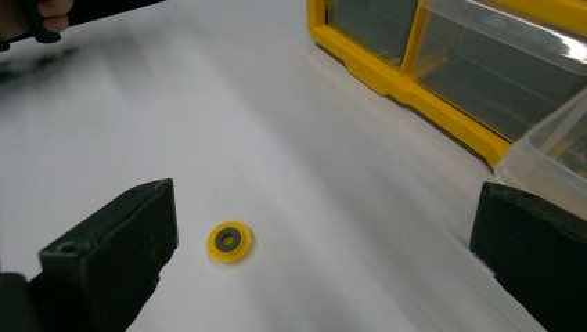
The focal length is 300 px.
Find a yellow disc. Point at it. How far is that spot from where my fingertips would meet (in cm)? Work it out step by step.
Where the fingertips would meet: pixel (316, 183), depth ≈ 11.2 cm
Yellow disc: pixel (229, 238), depth ≈ 20.9 cm
Ahead = object depth - fingertip depth = 20.9 - 11.2 = 9.7 cm
Right of the fingertips ≈ -5.3 cm
Down from the fingertips ≈ 4.4 cm
Total distance = √(ahead² + right² + down²) = √(9.7² + (-5.3)² + 4.4²) = 11.9 cm
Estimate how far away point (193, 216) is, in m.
0.223
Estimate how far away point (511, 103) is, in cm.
20.5
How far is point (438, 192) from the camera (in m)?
0.223
